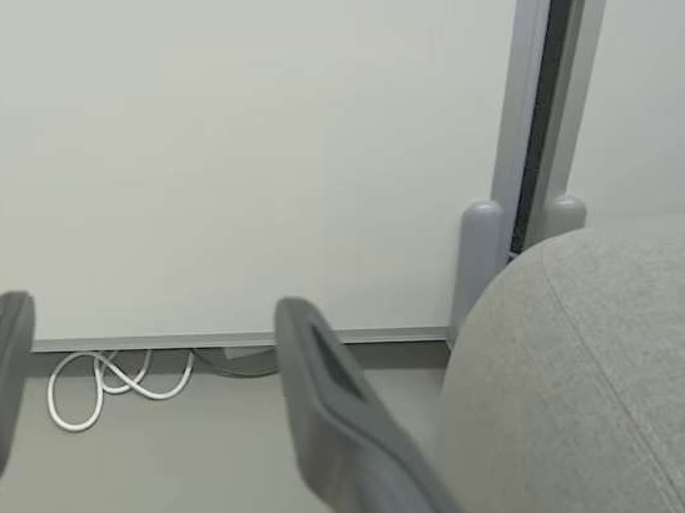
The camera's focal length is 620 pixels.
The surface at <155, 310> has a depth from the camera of 29 in.
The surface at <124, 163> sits 25 in from the camera.
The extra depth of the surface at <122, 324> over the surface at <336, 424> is 26 in.
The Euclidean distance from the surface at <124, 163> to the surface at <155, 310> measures 8 in.
